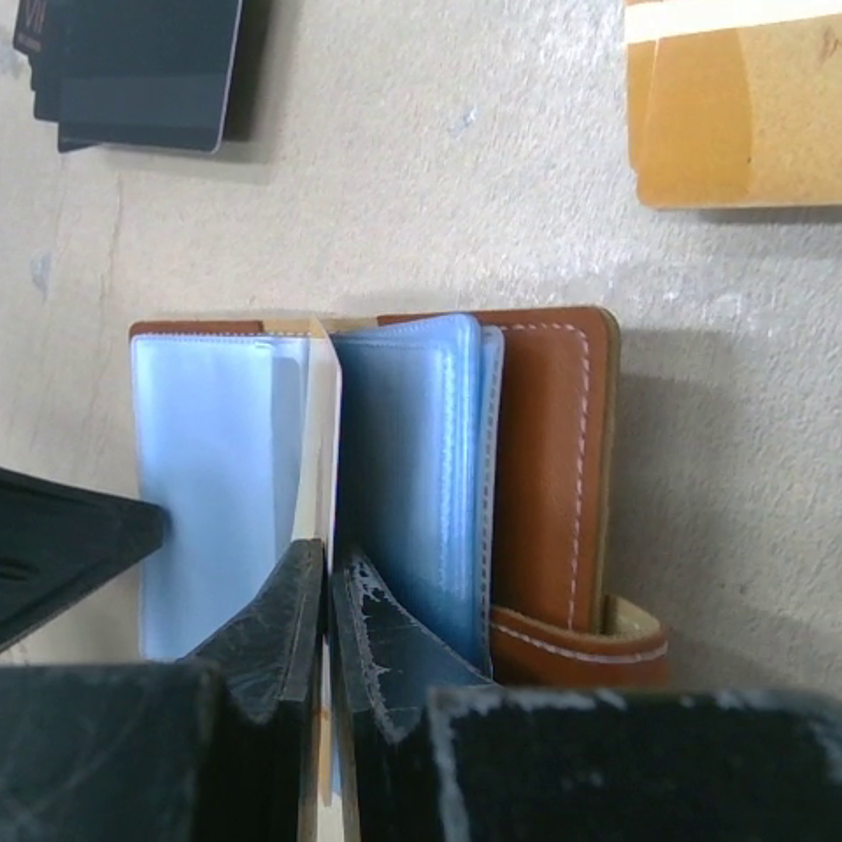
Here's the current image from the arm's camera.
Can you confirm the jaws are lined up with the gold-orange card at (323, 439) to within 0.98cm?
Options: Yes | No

No

